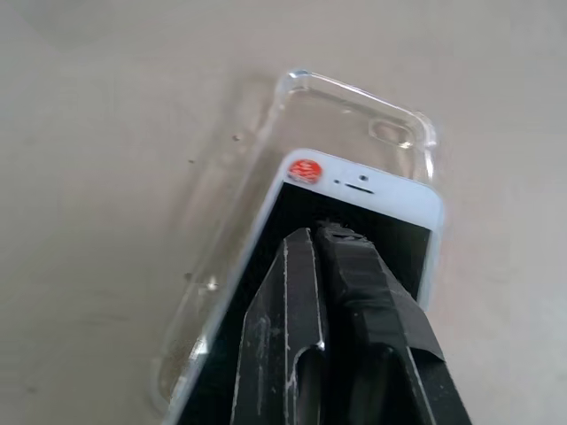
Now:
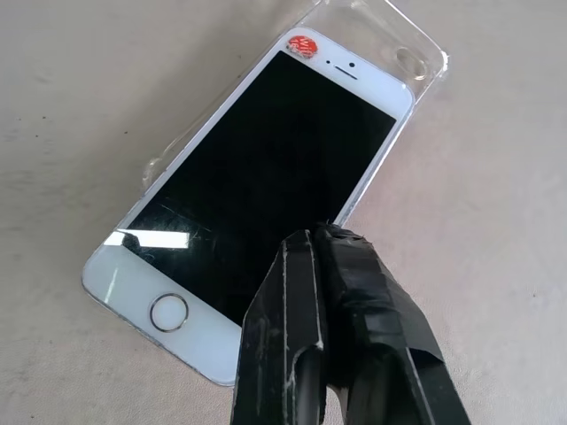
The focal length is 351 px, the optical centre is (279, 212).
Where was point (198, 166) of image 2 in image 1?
moved
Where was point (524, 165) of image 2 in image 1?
out of view
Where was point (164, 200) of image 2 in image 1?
moved
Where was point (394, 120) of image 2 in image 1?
moved
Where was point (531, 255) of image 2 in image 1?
out of view
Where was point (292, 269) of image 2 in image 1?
on the gripper
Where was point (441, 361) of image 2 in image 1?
on the gripper
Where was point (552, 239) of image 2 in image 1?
out of view
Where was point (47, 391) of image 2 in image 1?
out of view
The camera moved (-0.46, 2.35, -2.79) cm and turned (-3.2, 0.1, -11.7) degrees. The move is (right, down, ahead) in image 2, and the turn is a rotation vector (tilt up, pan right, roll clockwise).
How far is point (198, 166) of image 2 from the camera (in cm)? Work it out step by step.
In image 1: it moved, so can't triangulate
Depth ≈ 11.4 cm
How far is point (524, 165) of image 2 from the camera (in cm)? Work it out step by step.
In image 1: out of view, so can't triangulate
Depth ≈ 14.3 cm
